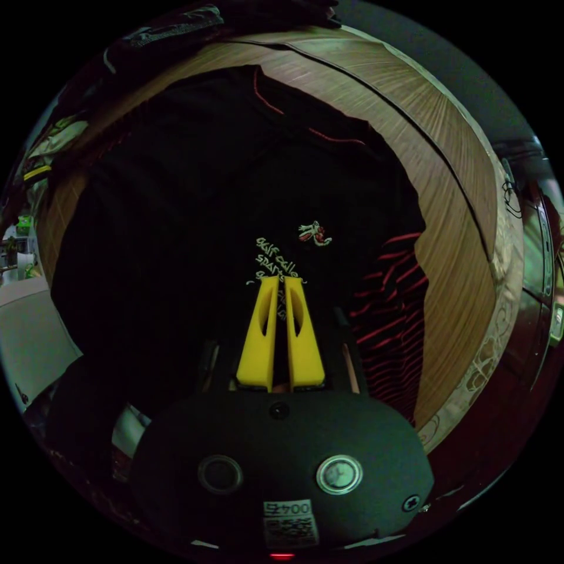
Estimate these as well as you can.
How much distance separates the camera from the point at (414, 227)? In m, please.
0.198 meters
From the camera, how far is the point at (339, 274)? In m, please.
0.205 meters
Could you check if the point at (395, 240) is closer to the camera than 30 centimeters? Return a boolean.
True
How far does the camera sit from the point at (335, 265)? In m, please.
0.203 meters
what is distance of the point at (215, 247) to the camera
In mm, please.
187 millimeters
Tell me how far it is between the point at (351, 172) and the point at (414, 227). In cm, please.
12.9 centimeters
